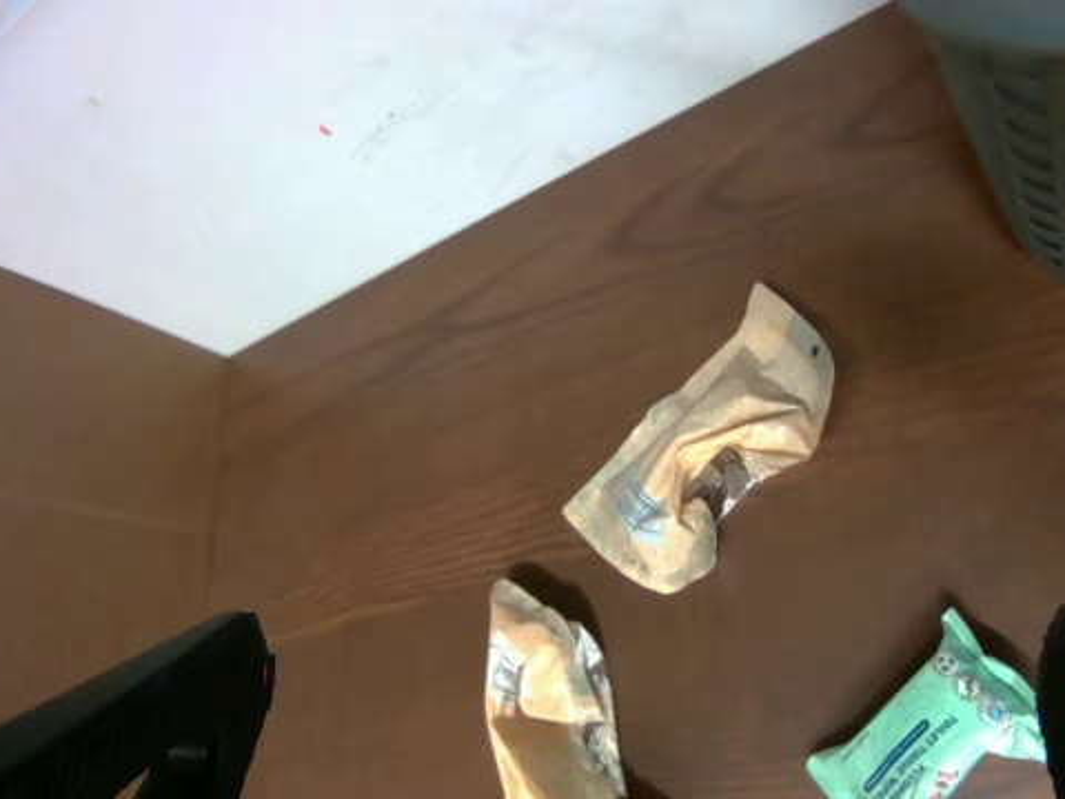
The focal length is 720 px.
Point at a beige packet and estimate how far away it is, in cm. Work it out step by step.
Pixel: (724, 431)
Edges: (614, 565), (816, 332)
Size in pixels = √((816 - 614)² + (565 - 332)²) = 308 px
Physical size ≈ 20.6 cm
Depth = focal length × physical size / size in pixels = 720 × 20.6 / 308 = 48.2 cm
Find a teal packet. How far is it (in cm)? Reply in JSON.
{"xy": [961, 713], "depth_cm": 35.4}
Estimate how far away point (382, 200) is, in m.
0.67
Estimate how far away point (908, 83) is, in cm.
53.0
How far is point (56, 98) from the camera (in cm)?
53.0
